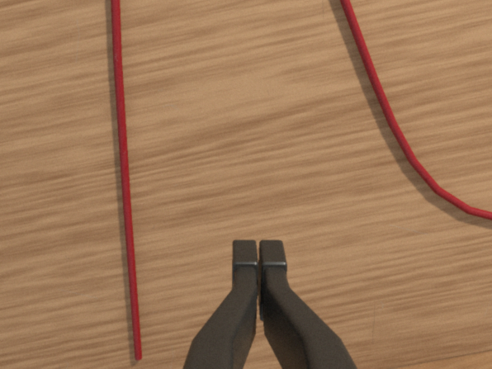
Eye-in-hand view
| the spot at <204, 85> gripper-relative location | 2 centimeters to the left; 5 centimeters up; 6 centimeters forward |
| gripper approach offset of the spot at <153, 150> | 6 centimeters |
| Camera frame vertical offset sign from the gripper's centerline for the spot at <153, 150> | up |
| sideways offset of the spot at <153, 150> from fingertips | 4 centimeters to the left |
